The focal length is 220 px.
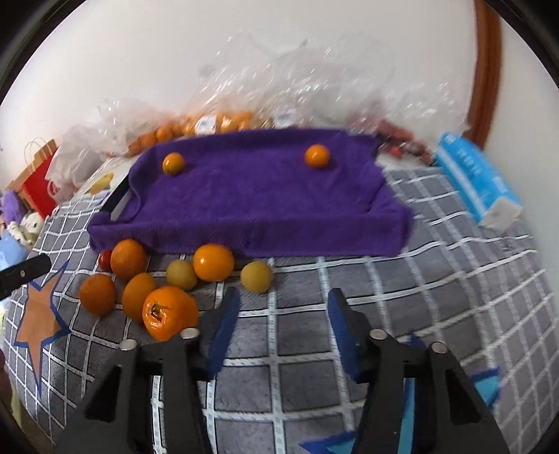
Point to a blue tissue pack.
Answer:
(475,181)

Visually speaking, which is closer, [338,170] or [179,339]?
[179,339]

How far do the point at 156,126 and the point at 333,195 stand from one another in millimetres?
426

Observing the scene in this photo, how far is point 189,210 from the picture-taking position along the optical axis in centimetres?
22.9

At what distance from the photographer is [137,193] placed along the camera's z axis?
24.3 cm

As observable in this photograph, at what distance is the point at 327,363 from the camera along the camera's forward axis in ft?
0.402

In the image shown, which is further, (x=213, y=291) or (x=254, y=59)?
(x=254, y=59)

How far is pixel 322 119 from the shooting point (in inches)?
13.26

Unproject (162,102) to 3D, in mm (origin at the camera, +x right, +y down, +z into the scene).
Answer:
(-316, -353, 413)

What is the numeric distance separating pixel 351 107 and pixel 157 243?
0.342 meters

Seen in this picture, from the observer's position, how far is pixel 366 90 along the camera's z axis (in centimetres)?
26.9

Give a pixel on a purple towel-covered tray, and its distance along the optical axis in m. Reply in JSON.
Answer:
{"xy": [251, 195], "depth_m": 0.240}

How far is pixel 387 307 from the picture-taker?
0.148 meters

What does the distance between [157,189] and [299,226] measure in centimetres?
22.4

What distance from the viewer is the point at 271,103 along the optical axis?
339mm

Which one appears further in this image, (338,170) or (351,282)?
(338,170)

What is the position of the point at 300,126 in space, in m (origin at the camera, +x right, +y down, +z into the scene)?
(0.030, -0.197, 0.343)

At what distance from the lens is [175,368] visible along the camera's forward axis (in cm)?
5.4

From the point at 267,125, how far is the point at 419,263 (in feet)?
1.063
